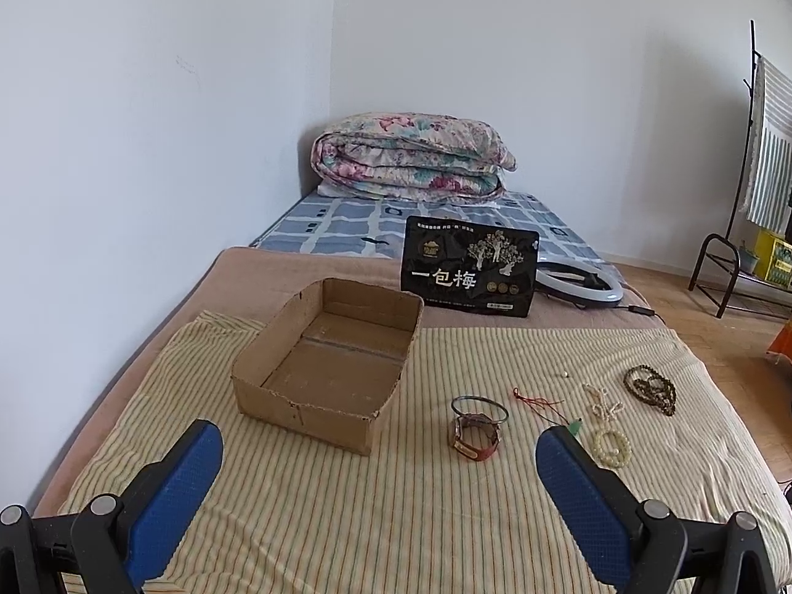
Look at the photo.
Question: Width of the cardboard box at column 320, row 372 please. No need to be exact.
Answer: 19 centimeters

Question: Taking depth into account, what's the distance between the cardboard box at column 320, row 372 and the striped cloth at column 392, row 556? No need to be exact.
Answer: 26 centimeters

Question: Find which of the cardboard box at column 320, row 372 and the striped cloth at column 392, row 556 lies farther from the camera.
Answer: the cardboard box

